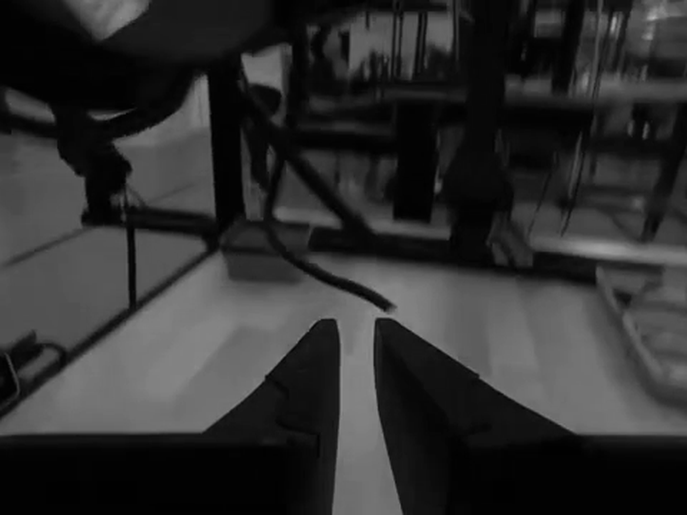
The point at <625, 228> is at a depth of two thousand nine hundred two millimetres.
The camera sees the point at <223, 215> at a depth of seven hundred eight millimetres.
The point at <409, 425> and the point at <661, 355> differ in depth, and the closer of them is the point at <409, 425>.
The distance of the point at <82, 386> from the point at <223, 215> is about three hundred seventy-two millimetres.
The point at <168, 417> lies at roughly three hundred fifty-eight millimetres from the camera.
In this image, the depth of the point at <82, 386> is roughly three hundred eighty-two millimetres.
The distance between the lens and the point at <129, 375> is four hundred three millimetres.
